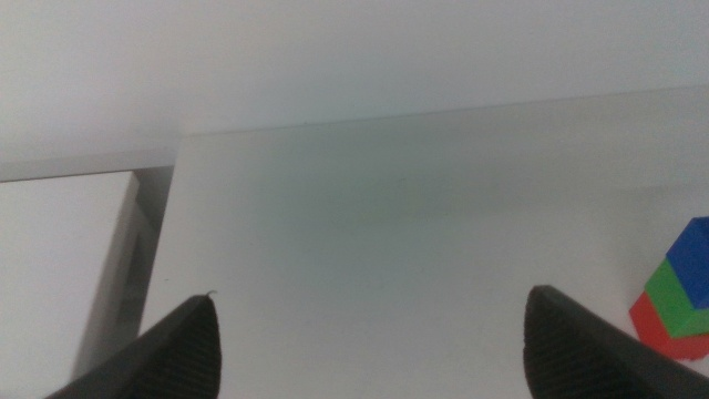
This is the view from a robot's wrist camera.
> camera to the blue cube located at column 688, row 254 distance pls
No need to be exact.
Roughly 374 mm
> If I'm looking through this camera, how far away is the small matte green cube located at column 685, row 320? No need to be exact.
Roughly 387 mm
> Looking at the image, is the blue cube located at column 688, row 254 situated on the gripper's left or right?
Right
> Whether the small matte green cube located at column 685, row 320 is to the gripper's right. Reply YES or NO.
YES
